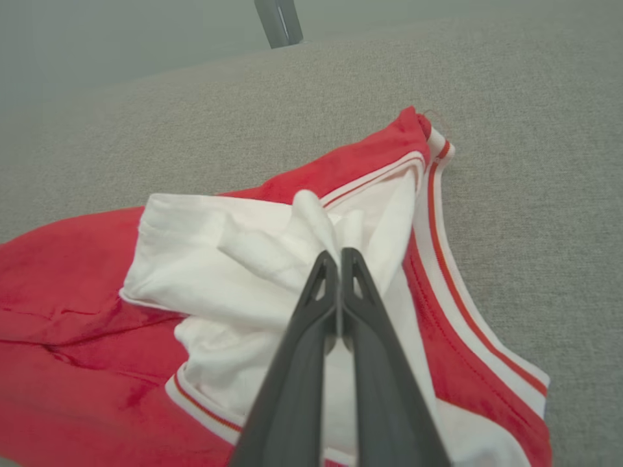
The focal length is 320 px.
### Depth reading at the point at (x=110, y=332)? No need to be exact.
0.18 meters.

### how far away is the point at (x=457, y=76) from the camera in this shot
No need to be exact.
0.25 meters.

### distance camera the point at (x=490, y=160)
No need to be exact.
0.19 meters.

